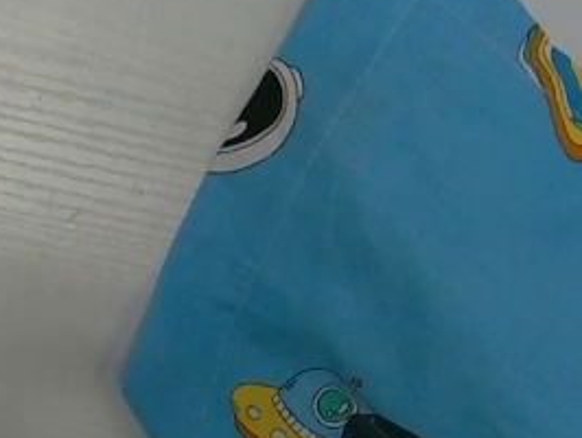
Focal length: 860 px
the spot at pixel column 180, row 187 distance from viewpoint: 25.7 cm
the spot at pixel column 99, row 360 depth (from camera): 24.7 cm
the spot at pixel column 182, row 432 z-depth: 25.3 cm
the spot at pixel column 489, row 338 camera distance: 28.1 cm
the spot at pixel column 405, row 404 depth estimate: 27.3 cm
